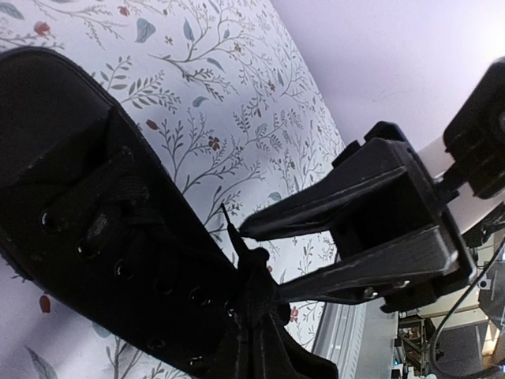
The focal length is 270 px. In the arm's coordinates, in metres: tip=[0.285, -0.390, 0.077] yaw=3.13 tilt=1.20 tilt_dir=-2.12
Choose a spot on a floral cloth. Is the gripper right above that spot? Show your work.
Floral cloth: at (209, 74)
Where the gripper would land: (211, 320)
Offset right in the picture: about 0.023 m
Offset up in the picture: about 0.210 m
Picture right, in the arm's axes = (cos(yaw), sin(yaw)) = (cos(3.13), sin(3.13)) = (-1.000, 0.012)
Picture up, in the arm's axes = (-sin(yaw), cos(yaw)) = (-0.012, -1.000)
Move = offset right * picture right + offset up * picture up = 0.023 * (-1.000, 0.012) + 0.210 * (-0.012, -1.000) = (-0.026, -0.210) m
Goal = tip + move = (0.285, -0.390) + (-0.026, -0.210) = (0.259, -0.600) m
Distance to move = sqrt((-0.026)^2 + (-0.210)^2) = 0.212 m
Lined up (within 0.02 m)? 0.212 >= 0.02, so no
